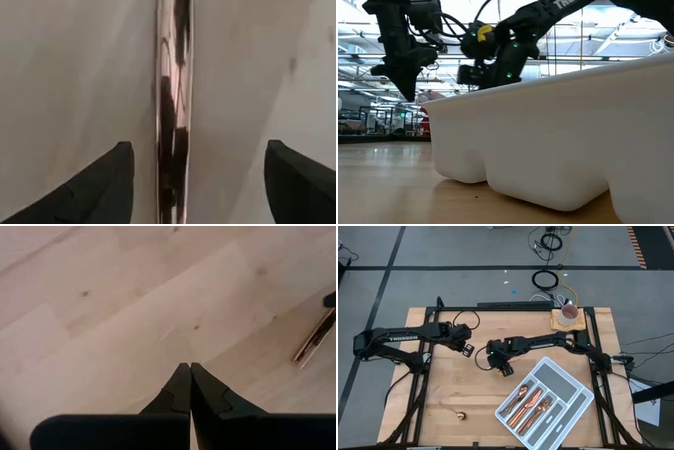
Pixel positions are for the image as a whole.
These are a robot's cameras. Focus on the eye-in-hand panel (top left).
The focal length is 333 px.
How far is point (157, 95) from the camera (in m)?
0.127
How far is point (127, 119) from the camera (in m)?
0.125
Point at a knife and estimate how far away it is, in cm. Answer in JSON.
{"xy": [173, 116], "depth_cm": 12.8}
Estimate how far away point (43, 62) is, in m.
0.121
